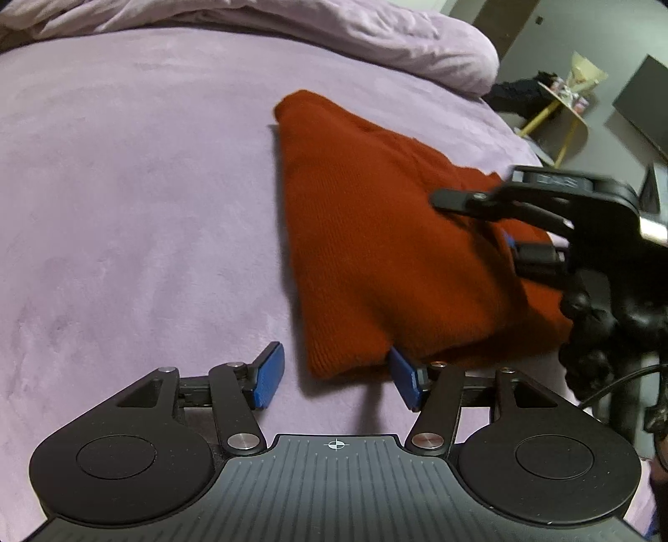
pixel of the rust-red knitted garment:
[375, 233]
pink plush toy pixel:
No pink plush toy in view
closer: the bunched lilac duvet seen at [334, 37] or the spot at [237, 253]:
The spot at [237, 253]
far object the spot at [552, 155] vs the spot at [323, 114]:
The spot at [552, 155]
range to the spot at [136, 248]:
6.6 in
